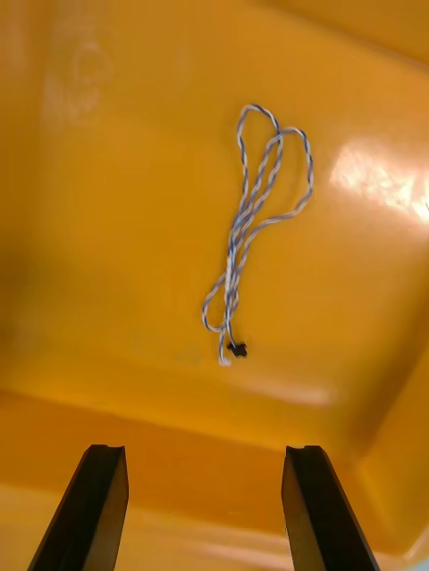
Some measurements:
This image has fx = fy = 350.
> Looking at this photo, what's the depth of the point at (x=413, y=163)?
7.9 in
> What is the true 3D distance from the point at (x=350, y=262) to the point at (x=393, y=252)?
1.1 in
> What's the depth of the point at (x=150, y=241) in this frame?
8.3 in
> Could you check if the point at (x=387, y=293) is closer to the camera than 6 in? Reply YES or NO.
NO
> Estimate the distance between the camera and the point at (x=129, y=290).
8.7 in
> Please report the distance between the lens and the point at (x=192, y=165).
7.7 in
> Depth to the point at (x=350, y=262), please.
8.6 in
